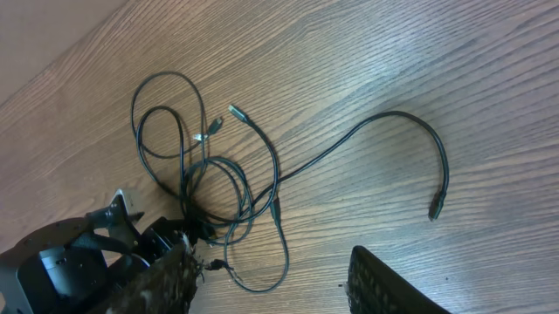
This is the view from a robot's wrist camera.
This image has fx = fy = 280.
(1) Tell me the distance from the viewpoint to point [141, 250].
Solution: Around 339 mm.
(2) i need the depth for point [344, 262]
Solution: Depth: 369 mm.
(3) Is distance camera to point [411, 167] smaller than 200 mm? Answer yes or no.
Solution: No
(4) the depth at point [443, 45]?
Solution: That's 288 mm.
